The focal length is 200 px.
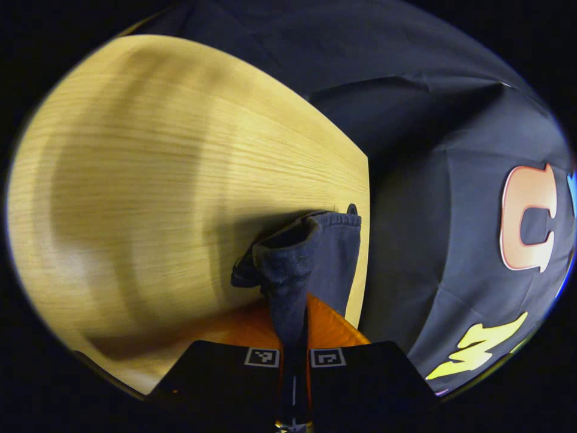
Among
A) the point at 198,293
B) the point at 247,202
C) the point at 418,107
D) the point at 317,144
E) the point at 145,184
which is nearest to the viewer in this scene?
the point at 145,184

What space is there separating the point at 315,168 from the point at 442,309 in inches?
17.15

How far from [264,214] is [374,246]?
1.081 feet

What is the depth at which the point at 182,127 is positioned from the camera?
77 mm

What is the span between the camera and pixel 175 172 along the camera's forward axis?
7.8 cm

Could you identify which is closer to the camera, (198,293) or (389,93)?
(198,293)

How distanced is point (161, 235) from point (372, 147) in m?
0.438

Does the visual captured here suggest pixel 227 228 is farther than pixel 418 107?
No

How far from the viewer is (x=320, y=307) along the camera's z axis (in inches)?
4.32

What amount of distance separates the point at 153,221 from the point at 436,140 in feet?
1.529

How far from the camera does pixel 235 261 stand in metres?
0.110

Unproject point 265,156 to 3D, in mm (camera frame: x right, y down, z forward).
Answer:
(-16, -47, 126)

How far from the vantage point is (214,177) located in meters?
0.097

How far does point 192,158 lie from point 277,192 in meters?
0.069

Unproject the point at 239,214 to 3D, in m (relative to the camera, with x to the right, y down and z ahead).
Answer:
(-0.029, -0.001, 0.112)

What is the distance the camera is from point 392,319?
0.342 meters

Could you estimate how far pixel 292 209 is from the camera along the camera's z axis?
15.4 centimetres

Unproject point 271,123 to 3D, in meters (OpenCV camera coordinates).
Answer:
(-0.013, -0.078, 0.127)

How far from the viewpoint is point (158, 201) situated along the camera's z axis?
7.3 cm

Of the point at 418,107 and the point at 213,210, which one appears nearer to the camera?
the point at 213,210

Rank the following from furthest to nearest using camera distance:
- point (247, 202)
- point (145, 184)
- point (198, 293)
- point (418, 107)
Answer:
1. point (418, 107)
2. point (247, 202)
3. point (198, 293)
4. point (145, 184)

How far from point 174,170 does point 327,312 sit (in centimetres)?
12.4

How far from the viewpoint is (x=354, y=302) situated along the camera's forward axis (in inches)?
13.04
